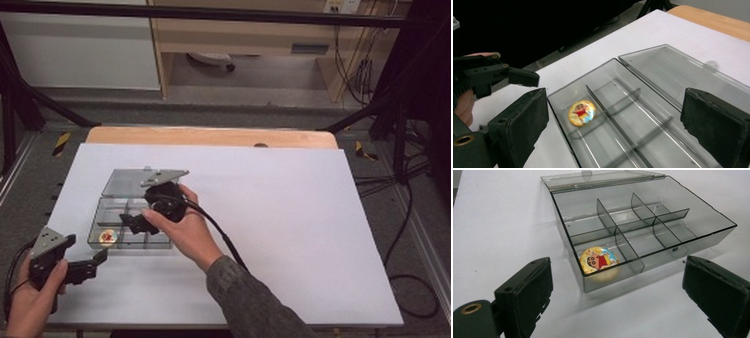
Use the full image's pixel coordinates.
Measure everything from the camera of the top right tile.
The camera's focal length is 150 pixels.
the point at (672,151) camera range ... 180 millimetres
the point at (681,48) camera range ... 291 millimetres
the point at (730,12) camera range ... 1054 millimetres
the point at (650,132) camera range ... 198 millimetres
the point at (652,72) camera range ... 262 millimetres
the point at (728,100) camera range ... 205 millimetres
